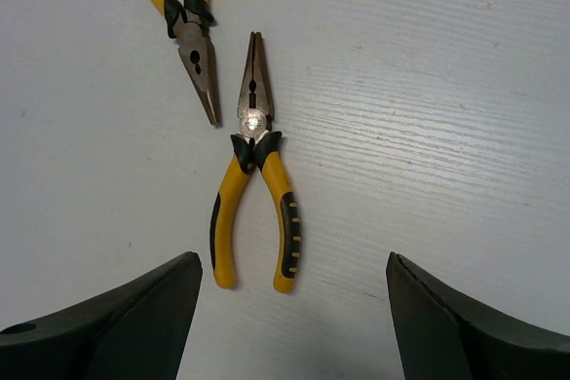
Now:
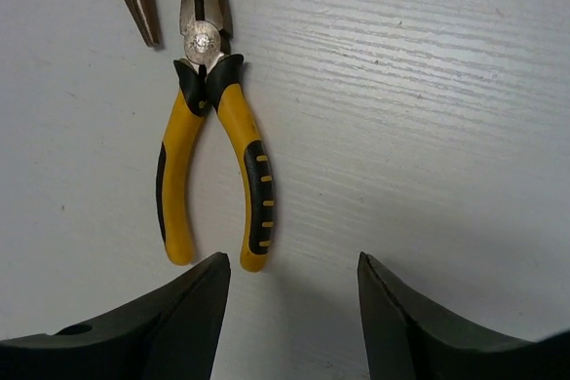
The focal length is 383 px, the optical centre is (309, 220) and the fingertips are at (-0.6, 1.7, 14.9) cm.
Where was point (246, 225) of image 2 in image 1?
[279, 254]
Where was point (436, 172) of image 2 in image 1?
[423, 217]
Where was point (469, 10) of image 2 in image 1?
[441, 104]
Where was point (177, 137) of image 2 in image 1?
[230, 188]
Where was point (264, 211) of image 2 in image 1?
[294, 244]
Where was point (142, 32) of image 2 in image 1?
[208, 115]
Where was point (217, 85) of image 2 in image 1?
[262, 152]
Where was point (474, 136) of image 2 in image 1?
[449, 191]
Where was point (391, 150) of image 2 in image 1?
[389, 200]
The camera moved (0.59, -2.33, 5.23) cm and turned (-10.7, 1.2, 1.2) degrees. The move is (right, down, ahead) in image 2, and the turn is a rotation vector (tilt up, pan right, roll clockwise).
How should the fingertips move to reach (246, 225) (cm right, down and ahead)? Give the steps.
In image 1: (279, 254)
Lens distortion: small
With the camera's turn undone = (279, 254) rotated by (10.7, -1.2, -1.2) degrees = (271, 183)
Parallax in y = 183 − 225 = -42 px
Pixels from centre = 183 − 220 = -37 px
Depth = (focal length × move down − pixels from centre × move ahead) / parallax = (383 × (-2.33) − (-37) × 5.23) / (-42) = (-892.39 − (-193.51)) / (-42) = -698.88 / (-42) = 16.6 cm
Right of the camera = (x − centre x) × depth / focal length = (246 − 309) × 16.6 / 383 = -2.7 cm
Down from the camera = (y − centre y) × depth / focal length = (225 − 220) × 16.6 / 383 = 0.2 cm
Offset = (right, down, depth) − fingertips = (-2.7, 0.2, 16.6) − (-0.6, 1.7, 14.9) = (-2.1, -1.5, 1.7) cm
Between the fingers? no
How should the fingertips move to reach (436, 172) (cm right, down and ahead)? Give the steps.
In image 1: (423, 217)
Lens distortion: small
With the camera's turn undone = (423, 217) rotated by (10.7, -1.2, -1.2) degrees = (416, 142)
Parallax in y = 142 − 172 = -30 px
Pixels from centre = 142 − 220 = -78 px
Depth = (focal length × move down − pixels from centre × move ahead) / parallax = (383 × (-2.33) − (-78) × 5.23) / (-30) = (-892.39 − (-407.94)) / (-30) = -484.45 / (-30) = 16.1 cm
Right of the camera = (x − centre x) × depth / focal length = (436 − 309) × 16.1 / 383 = 5.3 cm
Down from the camera = (y − centre y) × depth / focal length = (172 − 220) × 16.1 / 383 = -2.0 cm
Offset = (right, down, depth) − fingertips = (5.3, -2.0, 16.1) − (-0.6, 1.7, 14.9) = (5.9, -3.7, 1.2) cm
Between the fingers? no
